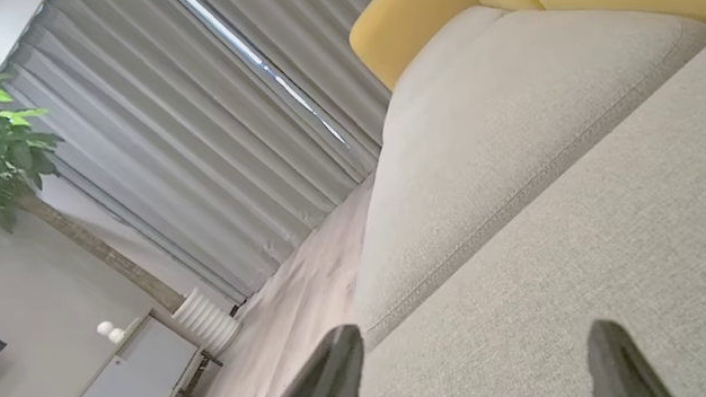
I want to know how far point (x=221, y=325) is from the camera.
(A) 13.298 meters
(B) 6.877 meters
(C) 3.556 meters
C

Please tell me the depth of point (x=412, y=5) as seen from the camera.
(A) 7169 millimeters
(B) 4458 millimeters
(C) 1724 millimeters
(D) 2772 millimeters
D

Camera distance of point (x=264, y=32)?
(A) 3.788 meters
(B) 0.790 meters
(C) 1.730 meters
A

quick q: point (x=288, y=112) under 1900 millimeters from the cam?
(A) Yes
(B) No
B

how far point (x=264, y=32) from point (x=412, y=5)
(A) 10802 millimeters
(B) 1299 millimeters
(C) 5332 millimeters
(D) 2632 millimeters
B

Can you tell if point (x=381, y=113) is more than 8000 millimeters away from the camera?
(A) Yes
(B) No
B

